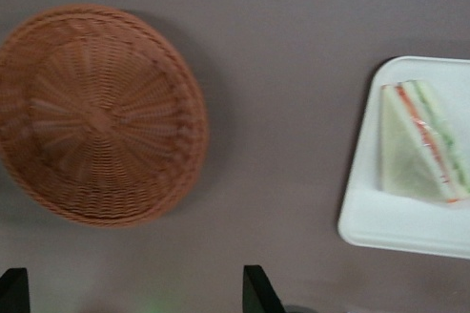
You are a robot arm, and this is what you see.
gap fingertips the basket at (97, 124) (centimeters) = 37.1
